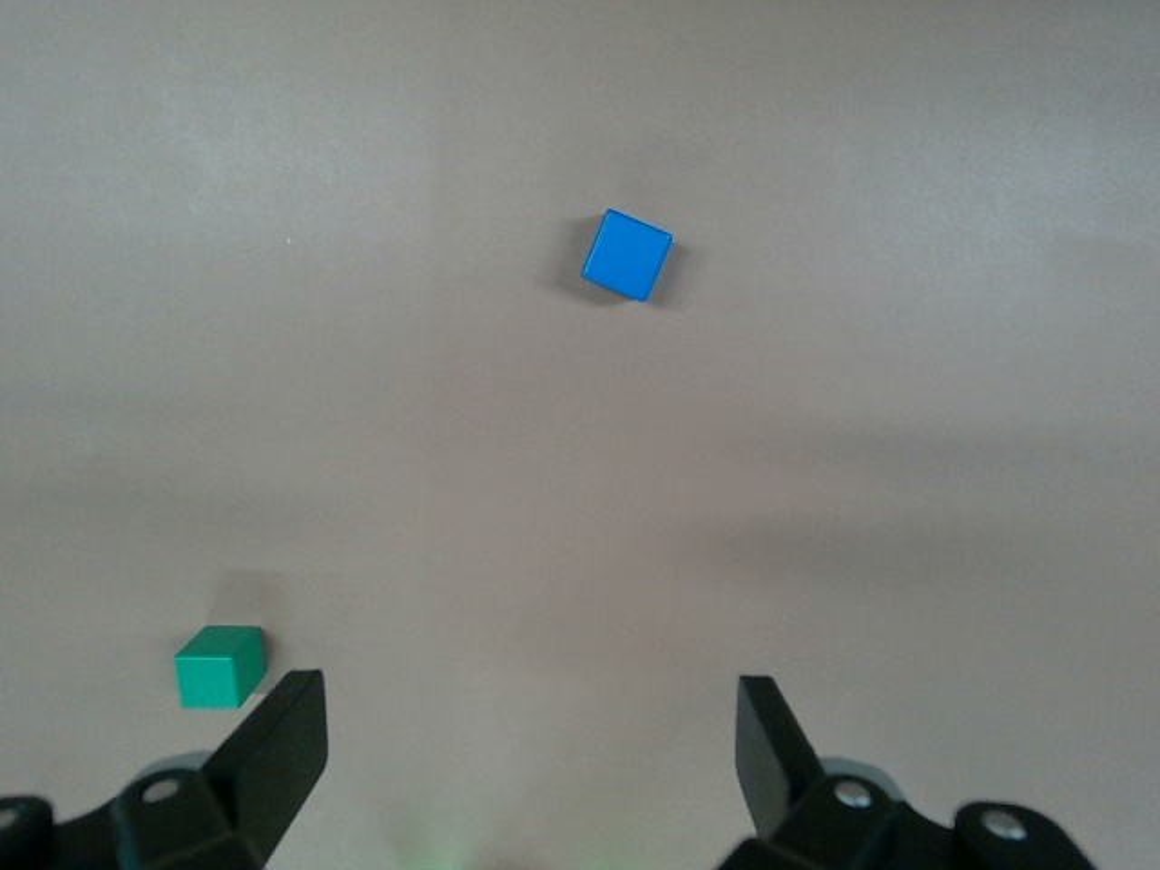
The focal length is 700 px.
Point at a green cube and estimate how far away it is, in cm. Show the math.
Pixel: (220, 662)
Endpoints: (221, 626), (221, 707)
Size in pixels = 707 - 626 = 81 px
Actual size ~ 6.7 cm
Depth = focal length * actual size / size in pixels = 700 * 6.7 / 81 = 57.9 cm
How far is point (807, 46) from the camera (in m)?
0.497
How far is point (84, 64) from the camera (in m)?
0.497
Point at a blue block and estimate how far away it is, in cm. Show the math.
Pixel: (626, 258)
Endpoints: (612, 291), (640, 222)
Size in pixels = sqrt((640 - 612)**2 + (291 - 222)**2) = 74 px
Actual size ~ 5.0 cm
Depth = focal length * actual size / size in pixels = 700 * 5.0 / 74 = 47.3 cm
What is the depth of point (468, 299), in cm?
54.0
